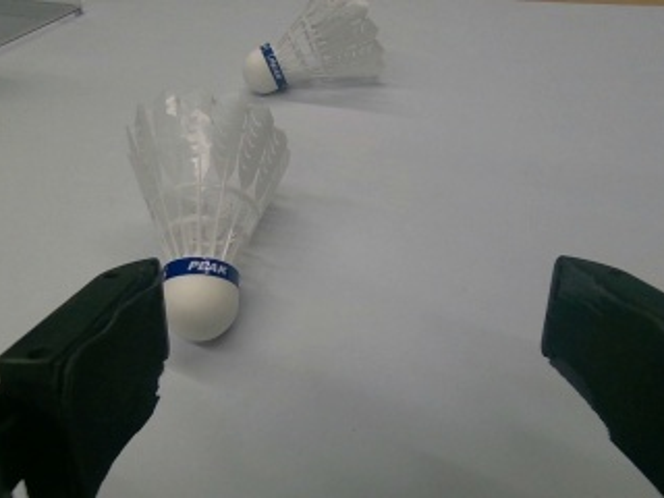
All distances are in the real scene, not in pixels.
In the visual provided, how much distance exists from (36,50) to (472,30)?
0.341 metres

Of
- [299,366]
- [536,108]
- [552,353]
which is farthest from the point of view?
[536,108]

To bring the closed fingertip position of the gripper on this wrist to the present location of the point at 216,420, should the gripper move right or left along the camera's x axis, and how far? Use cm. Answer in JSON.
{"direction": "left", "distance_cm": 3.9}

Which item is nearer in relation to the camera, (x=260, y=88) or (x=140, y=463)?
(x=140, y=463)

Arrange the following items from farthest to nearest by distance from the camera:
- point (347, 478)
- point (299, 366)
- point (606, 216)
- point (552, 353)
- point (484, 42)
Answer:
point (484, 42) → point (606, 216) → point (299, 366) → point (347, 478) → point (552, 353)

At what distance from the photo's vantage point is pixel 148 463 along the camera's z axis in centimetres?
12.5

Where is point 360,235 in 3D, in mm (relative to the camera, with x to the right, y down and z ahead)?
(11, -6, 186)

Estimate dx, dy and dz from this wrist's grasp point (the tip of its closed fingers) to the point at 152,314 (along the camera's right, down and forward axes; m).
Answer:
(-0.037, 0.005, -0.033)

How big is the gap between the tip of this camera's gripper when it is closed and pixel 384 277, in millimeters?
60

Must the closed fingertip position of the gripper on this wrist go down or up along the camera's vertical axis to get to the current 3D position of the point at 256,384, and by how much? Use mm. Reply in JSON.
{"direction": "down", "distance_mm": 36}

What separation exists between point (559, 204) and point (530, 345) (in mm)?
76

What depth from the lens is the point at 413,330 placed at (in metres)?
0.153

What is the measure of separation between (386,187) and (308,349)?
91 millimetres

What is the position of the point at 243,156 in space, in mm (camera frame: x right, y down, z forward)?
(-31, -32, 156)

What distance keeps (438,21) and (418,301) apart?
27.2 centimetres

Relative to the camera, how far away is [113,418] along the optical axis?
0.067 m

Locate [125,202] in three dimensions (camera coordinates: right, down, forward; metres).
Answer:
(-0.097, -0.022, 0.209)

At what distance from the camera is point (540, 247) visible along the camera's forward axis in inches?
6.99

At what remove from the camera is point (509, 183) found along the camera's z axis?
0.206 m

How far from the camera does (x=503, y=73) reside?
11.08 inches

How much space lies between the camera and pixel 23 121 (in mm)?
270

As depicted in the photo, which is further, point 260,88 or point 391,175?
point 260,88

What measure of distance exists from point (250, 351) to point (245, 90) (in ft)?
0.628

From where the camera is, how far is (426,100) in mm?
263

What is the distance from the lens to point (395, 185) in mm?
208

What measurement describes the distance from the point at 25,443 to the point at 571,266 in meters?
0.093

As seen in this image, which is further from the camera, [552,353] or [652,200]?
[652,200]
